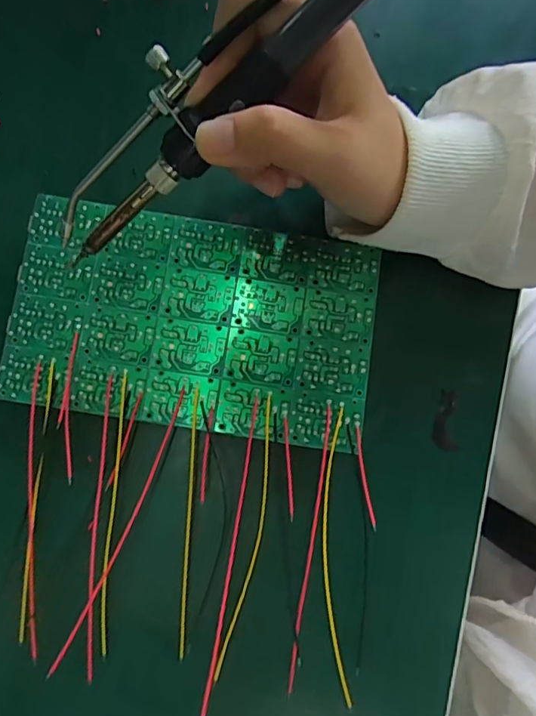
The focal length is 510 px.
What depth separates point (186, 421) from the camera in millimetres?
238

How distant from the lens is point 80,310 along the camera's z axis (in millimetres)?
242

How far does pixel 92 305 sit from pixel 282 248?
0.320ft

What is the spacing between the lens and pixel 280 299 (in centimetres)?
24.9

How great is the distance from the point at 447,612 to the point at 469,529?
1.75 inches

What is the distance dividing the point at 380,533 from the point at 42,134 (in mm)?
288

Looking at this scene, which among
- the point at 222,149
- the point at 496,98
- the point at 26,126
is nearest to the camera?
the point at 222,149

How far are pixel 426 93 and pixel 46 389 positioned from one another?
0.262 meters

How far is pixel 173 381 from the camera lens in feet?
0.790

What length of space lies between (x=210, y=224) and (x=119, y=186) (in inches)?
2.49

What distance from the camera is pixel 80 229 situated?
9.70 inches

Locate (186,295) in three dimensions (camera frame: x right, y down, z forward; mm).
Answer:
(-40, -31, 246)

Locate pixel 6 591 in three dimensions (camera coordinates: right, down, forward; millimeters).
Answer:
(-126, 112, 242)

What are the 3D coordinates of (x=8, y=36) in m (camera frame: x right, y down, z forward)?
(-0.148, -0.182, 0.278)

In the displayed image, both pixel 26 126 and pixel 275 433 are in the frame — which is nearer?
pixel 275 433

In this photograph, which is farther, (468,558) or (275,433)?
(468,558)

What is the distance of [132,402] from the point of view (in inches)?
9.40

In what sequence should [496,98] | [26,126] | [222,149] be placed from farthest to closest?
[26,126]
[496,98]
[222,149]

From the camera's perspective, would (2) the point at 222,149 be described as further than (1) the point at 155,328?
No

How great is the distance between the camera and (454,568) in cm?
28.0

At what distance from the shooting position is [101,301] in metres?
0.243

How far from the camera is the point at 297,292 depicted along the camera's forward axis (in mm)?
250

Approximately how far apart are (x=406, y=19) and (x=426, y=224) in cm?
10.4
